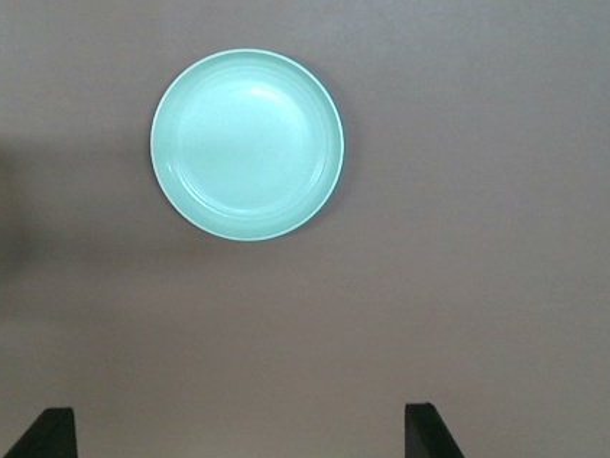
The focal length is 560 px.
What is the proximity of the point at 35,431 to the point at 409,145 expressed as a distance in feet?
1.720

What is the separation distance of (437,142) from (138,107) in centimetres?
31.9

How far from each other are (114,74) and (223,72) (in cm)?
11.4

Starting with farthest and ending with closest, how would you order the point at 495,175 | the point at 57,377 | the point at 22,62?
the point at 57,377 > the point at 495,175 > the point at 22,62

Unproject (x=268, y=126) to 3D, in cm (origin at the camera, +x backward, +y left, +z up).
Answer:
(-57.7, 3.9, 10.7)

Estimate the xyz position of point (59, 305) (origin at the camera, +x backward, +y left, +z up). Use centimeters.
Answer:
(-63.0, 28.2, -8.8)

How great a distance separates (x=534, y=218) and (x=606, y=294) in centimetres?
13.2

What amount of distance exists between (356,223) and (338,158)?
3.22 inches

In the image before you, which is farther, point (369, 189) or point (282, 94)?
point (369, 189)

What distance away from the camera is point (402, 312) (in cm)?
65.4

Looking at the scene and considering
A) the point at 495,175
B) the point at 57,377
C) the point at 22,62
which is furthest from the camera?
the point at 57,377

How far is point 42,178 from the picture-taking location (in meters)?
0.588

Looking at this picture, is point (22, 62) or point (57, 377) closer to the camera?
point (22, 62)

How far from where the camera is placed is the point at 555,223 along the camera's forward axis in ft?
2.078

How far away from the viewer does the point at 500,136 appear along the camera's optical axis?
23.69 inches

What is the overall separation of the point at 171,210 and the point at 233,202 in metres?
0.070

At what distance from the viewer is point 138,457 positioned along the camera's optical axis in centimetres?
69.1

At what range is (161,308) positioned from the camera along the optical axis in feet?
2.090

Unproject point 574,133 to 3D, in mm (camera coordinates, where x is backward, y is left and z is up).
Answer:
(-605, -290, 103)

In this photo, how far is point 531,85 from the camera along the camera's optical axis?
23.17 inches

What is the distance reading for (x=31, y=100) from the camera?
22.21 inches

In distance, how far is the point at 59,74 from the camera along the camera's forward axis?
558 millimetres

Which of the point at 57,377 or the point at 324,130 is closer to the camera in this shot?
the point at 324,130
